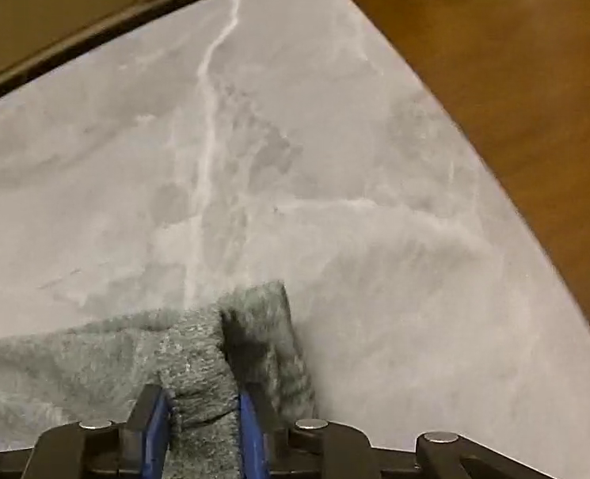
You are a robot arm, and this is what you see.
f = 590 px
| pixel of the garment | x=203, y=401 |
